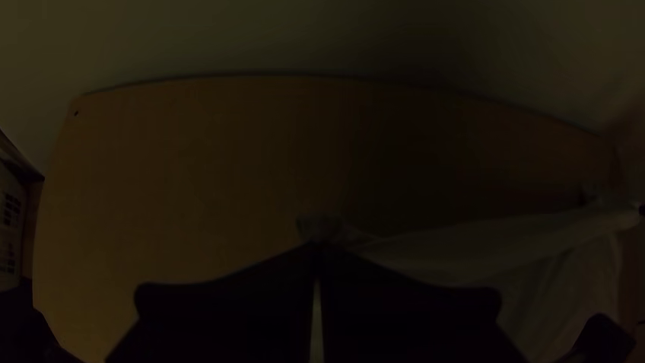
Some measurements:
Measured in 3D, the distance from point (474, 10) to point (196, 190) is 318 mm.
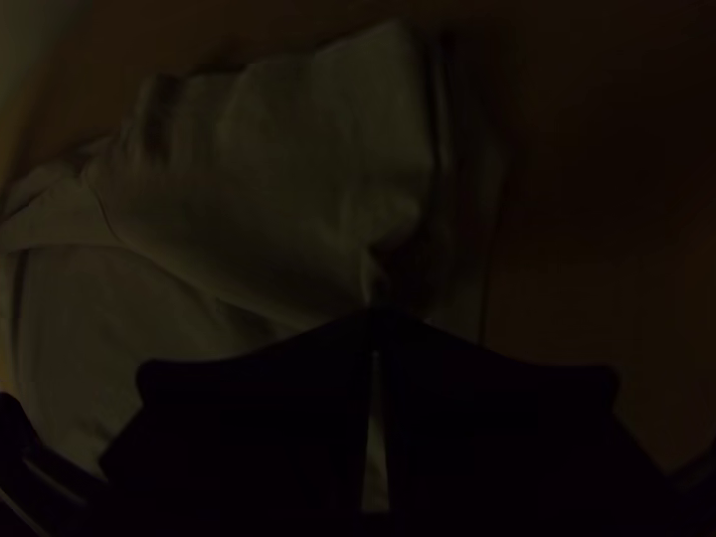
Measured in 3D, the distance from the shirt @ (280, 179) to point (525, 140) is 103 mm.
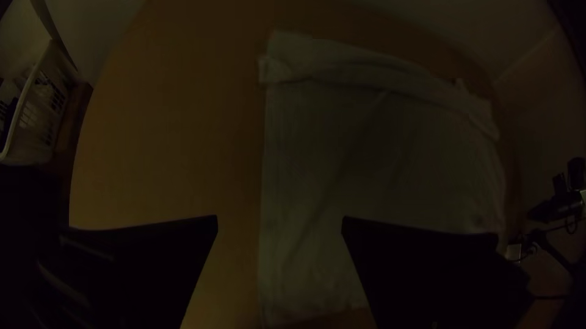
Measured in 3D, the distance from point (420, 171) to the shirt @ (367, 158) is 102 mm.
